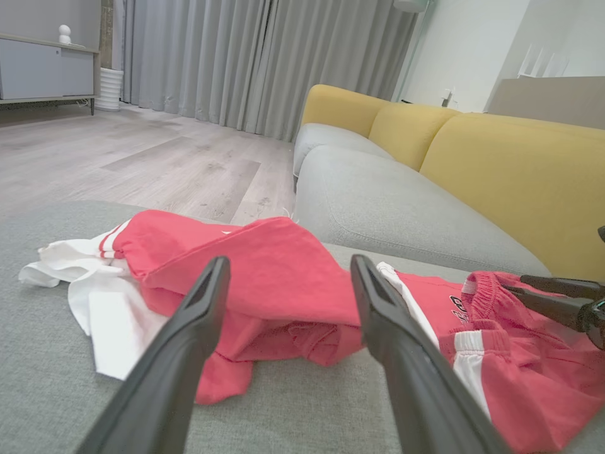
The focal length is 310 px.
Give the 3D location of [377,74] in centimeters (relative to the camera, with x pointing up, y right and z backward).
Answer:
(163.9, 80.6, -340.0)

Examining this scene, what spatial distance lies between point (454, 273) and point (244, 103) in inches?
135.08

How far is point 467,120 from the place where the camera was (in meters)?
1.413

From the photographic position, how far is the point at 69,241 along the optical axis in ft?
0.812

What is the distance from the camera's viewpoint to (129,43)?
3.148m

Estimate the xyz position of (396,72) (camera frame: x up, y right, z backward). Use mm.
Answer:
(1660, 1003, -3406)

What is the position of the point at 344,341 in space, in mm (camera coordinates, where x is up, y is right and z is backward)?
(-72, 26, -191)

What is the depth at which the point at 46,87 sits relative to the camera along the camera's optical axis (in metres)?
1.885

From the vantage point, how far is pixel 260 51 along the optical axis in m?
3.284

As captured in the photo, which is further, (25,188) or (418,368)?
(25,188)

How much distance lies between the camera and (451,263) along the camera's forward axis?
2.133 feet

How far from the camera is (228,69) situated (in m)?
3.318

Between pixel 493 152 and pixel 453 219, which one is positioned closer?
pixel 453 219

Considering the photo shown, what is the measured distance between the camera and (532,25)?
1.606 meters

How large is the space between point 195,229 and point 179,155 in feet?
6.387

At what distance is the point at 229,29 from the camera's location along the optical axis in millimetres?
3194

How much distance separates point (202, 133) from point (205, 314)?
3.024 meters

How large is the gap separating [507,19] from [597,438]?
218.6 cm

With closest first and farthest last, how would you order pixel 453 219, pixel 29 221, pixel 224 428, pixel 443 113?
pixel 224 428 → pixel 29 221 → pixel 453 219 → pixel 443 113

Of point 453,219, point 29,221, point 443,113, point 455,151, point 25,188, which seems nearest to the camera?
point 29,221

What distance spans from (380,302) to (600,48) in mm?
2089

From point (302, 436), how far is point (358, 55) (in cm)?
374.3

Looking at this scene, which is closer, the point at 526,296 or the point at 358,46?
the point at 526,296
